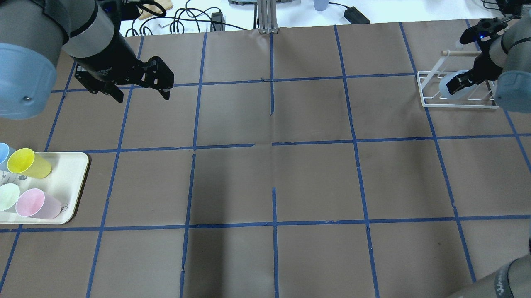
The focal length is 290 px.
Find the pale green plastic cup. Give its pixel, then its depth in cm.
(10, 193), 81.0 cm
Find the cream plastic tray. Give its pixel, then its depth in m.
(65, 179), 0.869 m
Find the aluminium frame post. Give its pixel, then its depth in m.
(267, 11), 0.977 m
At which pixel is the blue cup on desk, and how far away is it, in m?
(320, 5), 1.191 m
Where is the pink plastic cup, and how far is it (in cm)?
(34, 203), 79.9 cm
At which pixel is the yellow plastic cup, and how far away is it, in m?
(25, 162), 0.858 m
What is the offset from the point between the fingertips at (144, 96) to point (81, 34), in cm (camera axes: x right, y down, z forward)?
1.1, -3.8, -20.8
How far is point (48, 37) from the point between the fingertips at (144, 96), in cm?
28.1
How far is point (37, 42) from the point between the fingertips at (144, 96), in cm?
29.3
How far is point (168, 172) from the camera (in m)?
0.87
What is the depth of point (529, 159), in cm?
82.5
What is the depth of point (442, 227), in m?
0.76
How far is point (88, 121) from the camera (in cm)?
95.2
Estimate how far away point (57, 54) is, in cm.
29.8
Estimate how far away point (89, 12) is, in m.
0.35
